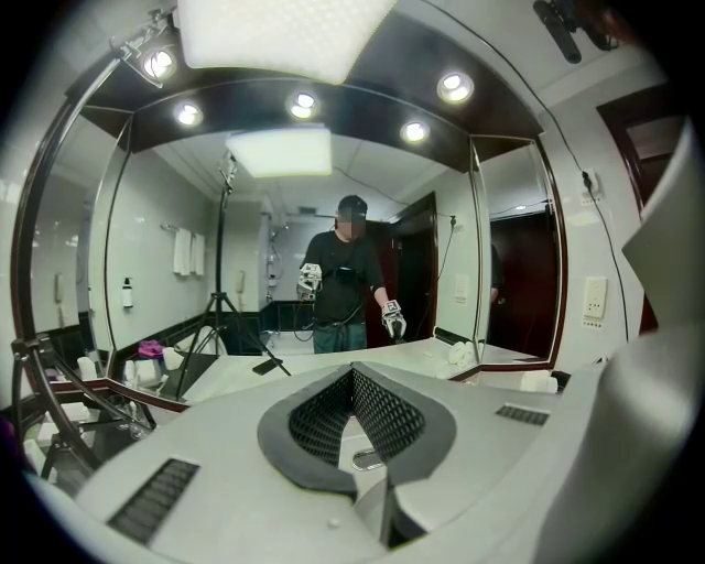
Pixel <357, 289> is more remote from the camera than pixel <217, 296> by 56.0 centimeters.
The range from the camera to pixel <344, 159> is 109.3 centimeters.
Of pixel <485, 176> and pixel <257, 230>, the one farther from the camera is pixel <257, 230>.
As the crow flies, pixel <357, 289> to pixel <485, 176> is 108.8 centimeters.
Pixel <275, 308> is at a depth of 223.7 centimeters.
